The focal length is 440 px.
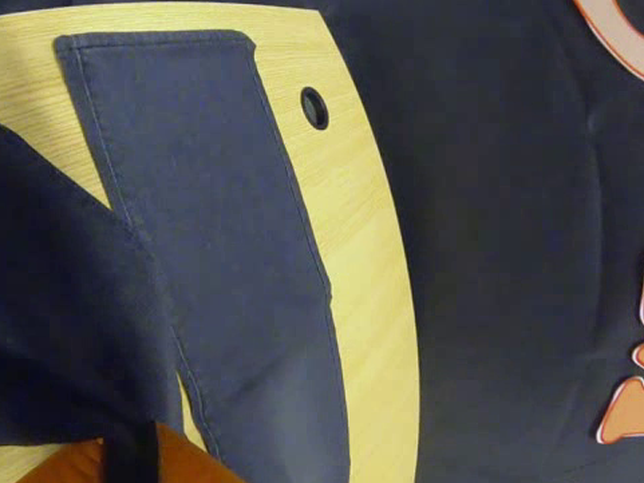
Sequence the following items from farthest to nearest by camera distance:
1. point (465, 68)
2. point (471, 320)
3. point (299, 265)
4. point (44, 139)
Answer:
point (471, 320)
point (465, 68)
point (299, 265)
point (44, 139)

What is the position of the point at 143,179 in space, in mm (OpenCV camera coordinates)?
(-133, -55, 302)

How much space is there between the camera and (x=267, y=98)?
45.9 cm

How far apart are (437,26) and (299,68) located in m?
0.300

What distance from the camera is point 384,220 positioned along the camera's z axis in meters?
0.723

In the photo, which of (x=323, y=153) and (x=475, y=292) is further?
(x=475, y=292)

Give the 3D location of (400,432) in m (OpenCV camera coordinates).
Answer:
(0.197, 0.420, 0.793)

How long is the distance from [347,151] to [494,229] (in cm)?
30.2

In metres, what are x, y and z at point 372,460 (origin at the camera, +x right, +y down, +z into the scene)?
(0.131, 0.425, 0.678)

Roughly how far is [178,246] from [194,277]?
33mm

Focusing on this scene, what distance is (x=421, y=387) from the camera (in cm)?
89.8

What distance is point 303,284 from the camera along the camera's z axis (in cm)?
47.6

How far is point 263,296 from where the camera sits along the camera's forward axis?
16.28 inches

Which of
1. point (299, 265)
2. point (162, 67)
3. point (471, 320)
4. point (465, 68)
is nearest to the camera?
point (162, 67)

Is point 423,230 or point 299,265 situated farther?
point 423,230

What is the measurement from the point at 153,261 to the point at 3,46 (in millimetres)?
217

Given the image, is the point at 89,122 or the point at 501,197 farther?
the point at 501,197

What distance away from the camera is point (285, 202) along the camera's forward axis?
0.462 m

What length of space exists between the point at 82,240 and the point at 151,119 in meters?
0.136

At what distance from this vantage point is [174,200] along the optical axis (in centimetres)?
32.8

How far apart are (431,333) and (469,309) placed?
0.344 ft

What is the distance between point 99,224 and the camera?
25.5cm

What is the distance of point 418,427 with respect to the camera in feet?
2.995
